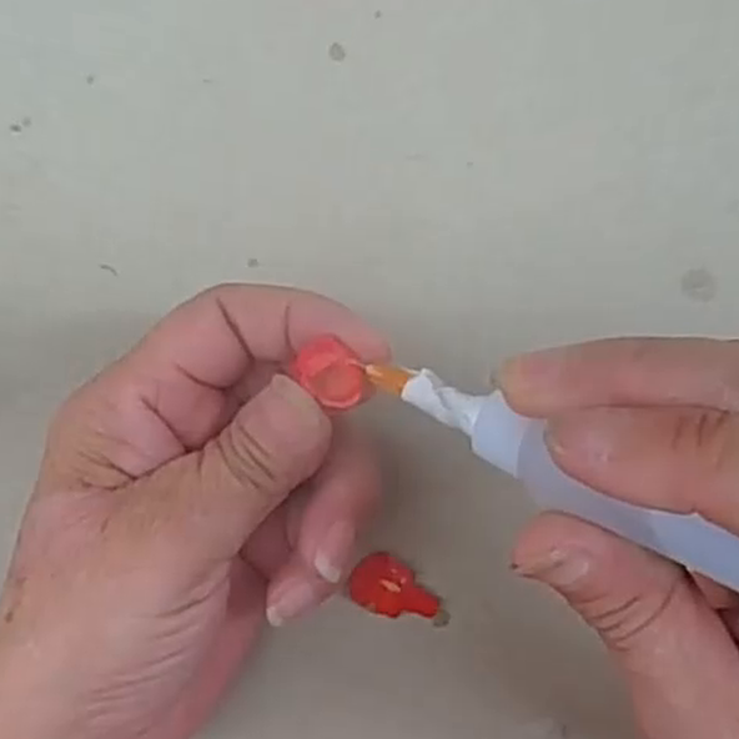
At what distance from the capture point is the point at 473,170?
11.88 inches

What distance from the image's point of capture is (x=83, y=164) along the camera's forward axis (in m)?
0.284

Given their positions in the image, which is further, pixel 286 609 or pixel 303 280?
pixel 303 280

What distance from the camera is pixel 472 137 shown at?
30.4 cm

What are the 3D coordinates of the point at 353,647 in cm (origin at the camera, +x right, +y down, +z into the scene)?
(-0.5, 8.4, 27.2)

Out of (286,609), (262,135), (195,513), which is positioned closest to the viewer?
(195,513)

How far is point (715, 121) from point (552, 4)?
0.067 metres

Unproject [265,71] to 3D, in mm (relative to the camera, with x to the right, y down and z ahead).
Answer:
(-34, -94, 301)

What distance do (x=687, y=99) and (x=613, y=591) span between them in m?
0.205

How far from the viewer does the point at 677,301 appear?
11.95 inches

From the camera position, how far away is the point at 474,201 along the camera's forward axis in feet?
0.985

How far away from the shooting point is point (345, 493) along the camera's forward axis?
0.221 meters

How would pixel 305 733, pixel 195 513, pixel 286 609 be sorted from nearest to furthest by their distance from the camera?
pixel 195 513
pixel 286 609
pixel 305 733

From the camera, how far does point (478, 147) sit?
0.994ft

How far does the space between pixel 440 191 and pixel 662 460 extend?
0.170m

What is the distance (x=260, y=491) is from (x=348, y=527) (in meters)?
0.024

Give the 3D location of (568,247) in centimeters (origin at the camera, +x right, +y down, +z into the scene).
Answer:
(6.3, -3.8, 30.1)

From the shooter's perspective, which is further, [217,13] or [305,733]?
[217,13]

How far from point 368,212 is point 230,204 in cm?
4.4

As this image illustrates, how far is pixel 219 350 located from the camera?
218mm

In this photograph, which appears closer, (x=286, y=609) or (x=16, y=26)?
(x=286, y=609)

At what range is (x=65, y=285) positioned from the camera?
276 millimetres

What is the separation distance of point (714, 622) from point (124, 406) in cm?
13.2
